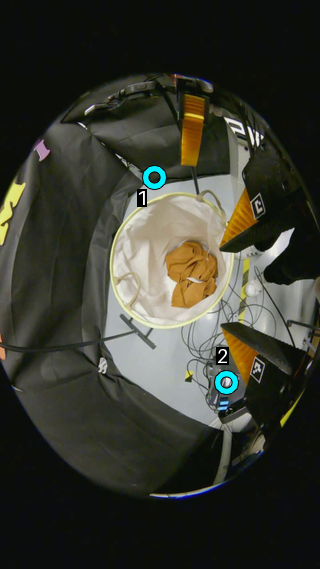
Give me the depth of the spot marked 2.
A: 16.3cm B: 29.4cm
B
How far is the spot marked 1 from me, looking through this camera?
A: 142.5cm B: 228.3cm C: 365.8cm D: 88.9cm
D
